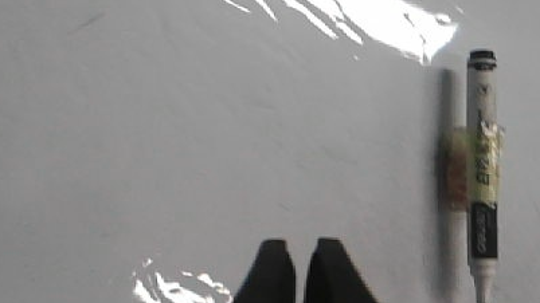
From fingertips to the marker, what's the distance in centimeters? A rough figure will do. Leave out the unit.
24
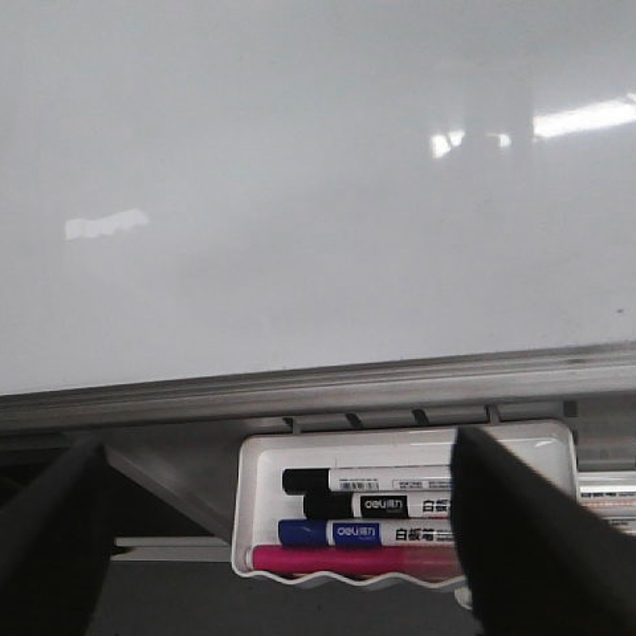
From fingertips to the marker at x=379, y=477, what's the distance in centimeters? A rough figure will do. Leave out the unit.
30
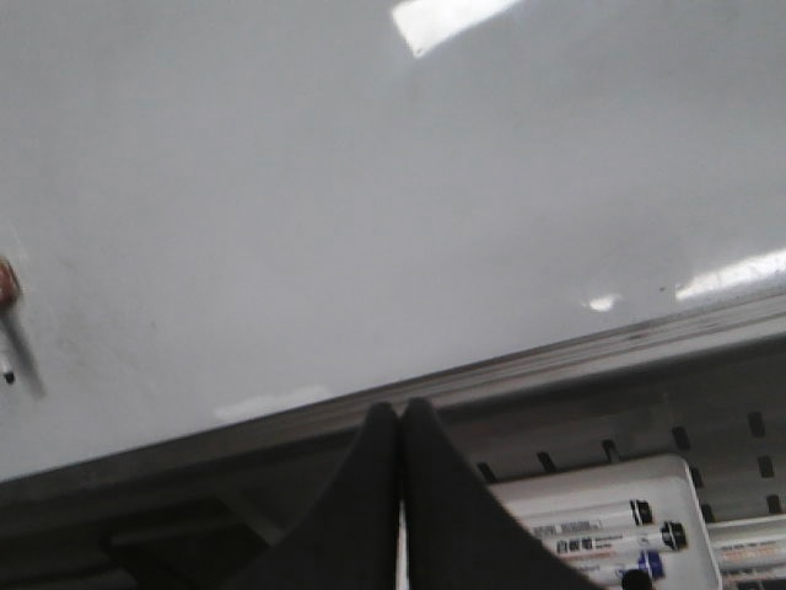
From fingertips to the marker at x=612, y=543, what's the distance in centimeters? A rough figure will do. Leave out the unit.
29
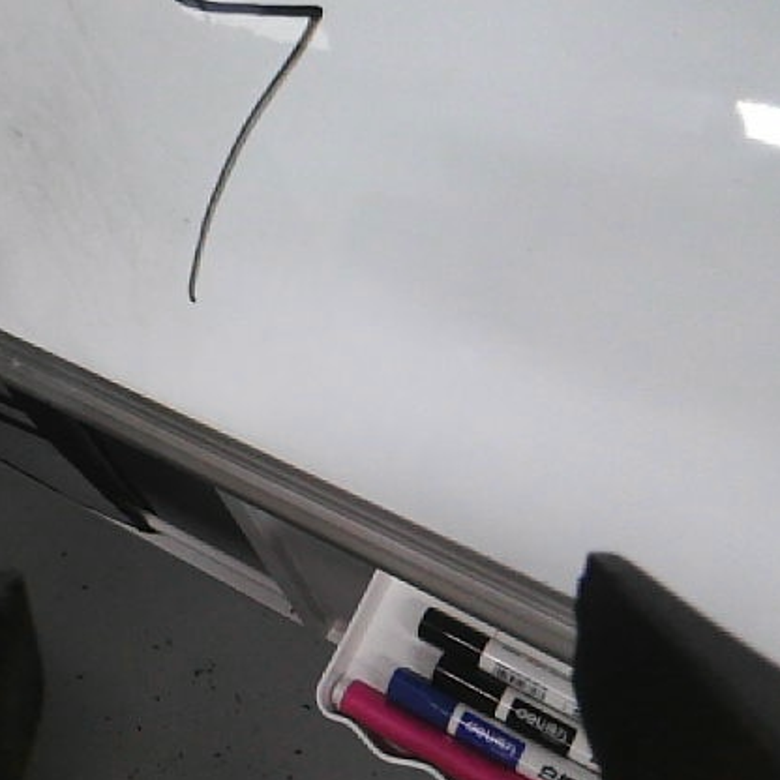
From fingertips to the marker at x=503, y=655, what's the distance in centimeters? A rough figure will do. Leave out the unit.
32
